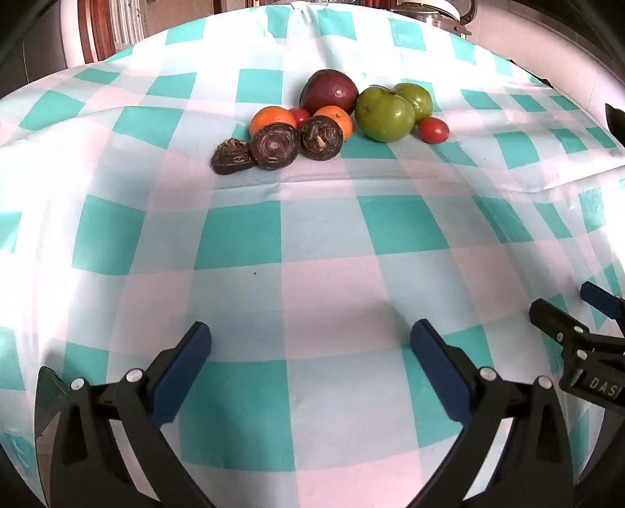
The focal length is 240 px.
Input: how about the spot at pixel column 406, row 214, is it farther than 32 centimetres from the camera
Return a boolean.
Output: false
Input: Which would the camera see as farther away: the spot at pixel column 343, row 138 or the spot at pixel column 288, row 461?
Output: spot at pixel column 343, row 138
Input: Could you estimate how far the spot at pixel column 452, row 434 is from the camera (centimeters)? Round it.
Output: 8
Input: Need to know if the spot at pixel column 335, row 162 is further from the camera than the spot at pixel column 438, row 336. Return a boolean.
Output: true
Input: Kindly provide the distance between the spot at pixel column 401, row 438 and the spot at pixel column 438, row 336. I need it in centimeters. Round it.
Output: 5
Input: Depth reading at the spot at pixel column 401, row 438 (centimeters)? Round it.
Output: 8
Input: Compute the norm of the vector from the spot at pixel column 335, row 162 to the spot at pixel column 406, row 214. I need it in centimeters. Round it.
Output: 8
